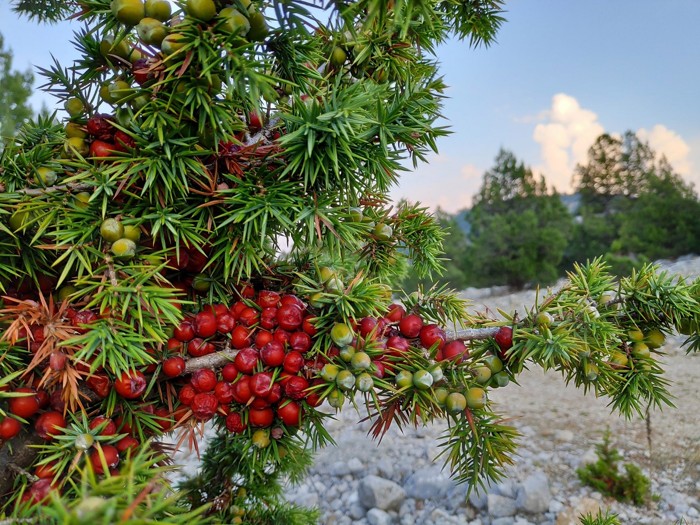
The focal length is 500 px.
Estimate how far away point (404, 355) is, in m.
0.578
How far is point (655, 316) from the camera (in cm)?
61.4
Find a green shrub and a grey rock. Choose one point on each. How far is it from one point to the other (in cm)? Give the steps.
Green shrub: pixel (613, 477), depth ≈ 152.0 cm
Grey rock: pixel (429, 483), depth ≈ 158.6 cm
Offset across the image ≈ 55.2 cm
Depth offset = 158.6 - 152.0 = 6.6 cm
Straight-line distance = √(offset across the image² + depth offset²) = √(55.2² + 6.6²) = 55.6 cm
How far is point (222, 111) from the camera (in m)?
0.517
